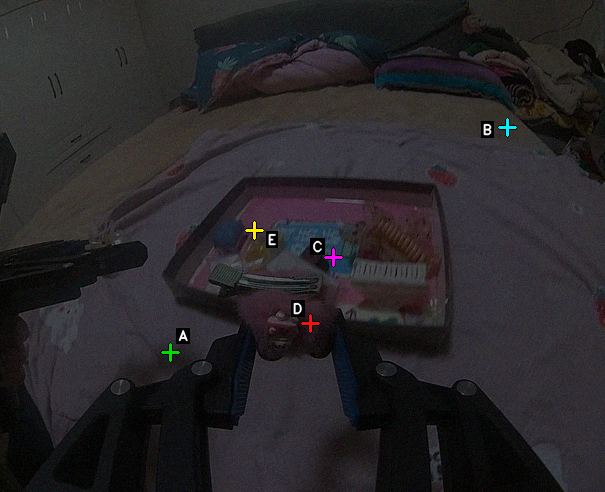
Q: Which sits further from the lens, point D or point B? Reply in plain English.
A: Comparing how far point B and point D are from the camera, the farther is point B.
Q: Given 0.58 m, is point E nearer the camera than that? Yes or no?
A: yes
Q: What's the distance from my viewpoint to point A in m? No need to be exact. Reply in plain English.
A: The range from the camera to point A is 0.25 m.
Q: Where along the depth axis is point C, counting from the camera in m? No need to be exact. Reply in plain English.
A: Measured from the camera, point C is 0.32 m away.
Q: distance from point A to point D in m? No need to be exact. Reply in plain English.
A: Taking depth into account, point A and point D are 0.22 m apart.
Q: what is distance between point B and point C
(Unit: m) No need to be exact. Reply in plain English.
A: A string stretched from point B to point C would measure 0.74 m.
